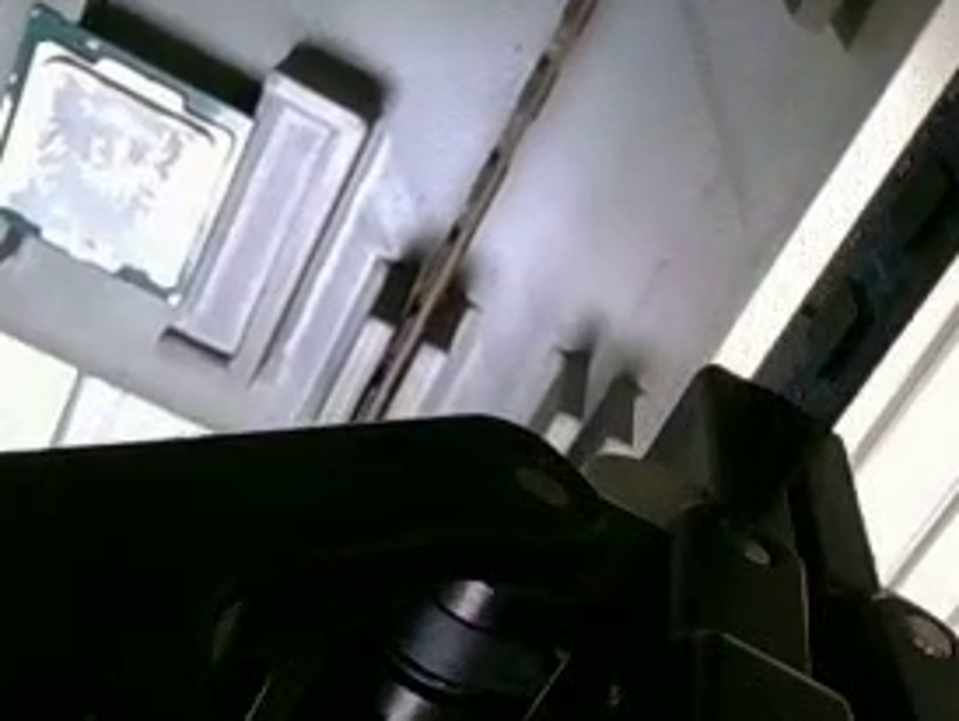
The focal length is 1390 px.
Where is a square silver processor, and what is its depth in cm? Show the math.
Position in the image: (110, 166)
Edges: (1, 110), (222, 198)
Size in the image = sqrt((222 - 1)**2 + (198 - 110)**2) = 238 px
True size ~ 3.7 cm
Distance = focal length * true size / size in the image = 1390 * 3.7 / 238 = 21.6 cm
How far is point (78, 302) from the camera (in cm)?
25.0
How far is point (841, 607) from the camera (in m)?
0.121
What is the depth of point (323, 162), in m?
0.229
